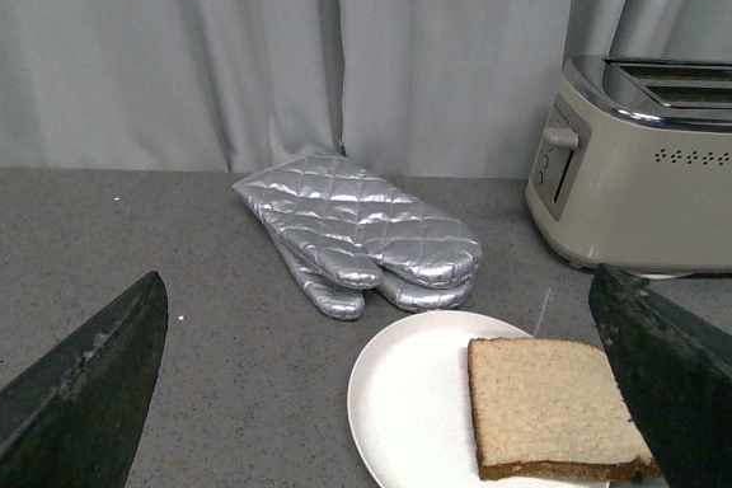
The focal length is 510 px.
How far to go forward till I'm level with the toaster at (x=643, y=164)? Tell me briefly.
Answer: About 32.1 centimetres, forward only.
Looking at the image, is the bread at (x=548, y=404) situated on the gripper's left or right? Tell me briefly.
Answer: Hmm, right.
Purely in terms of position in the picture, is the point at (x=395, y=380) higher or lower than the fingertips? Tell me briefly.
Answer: The point at (x=395, y=380) is lower in the picture.
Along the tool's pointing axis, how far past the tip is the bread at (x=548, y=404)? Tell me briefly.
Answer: Roughly 16.9 centimetres.
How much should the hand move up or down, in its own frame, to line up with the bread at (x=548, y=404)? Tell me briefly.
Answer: Roughly 26.3 centimetres down.
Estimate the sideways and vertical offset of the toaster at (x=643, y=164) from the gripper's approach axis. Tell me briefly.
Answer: You'd move 27.5 centimetres to the right and 13.7 centimetres down.
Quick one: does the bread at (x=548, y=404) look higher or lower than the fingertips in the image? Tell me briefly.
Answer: The bread at (x=548, y=404) is lower in the image.
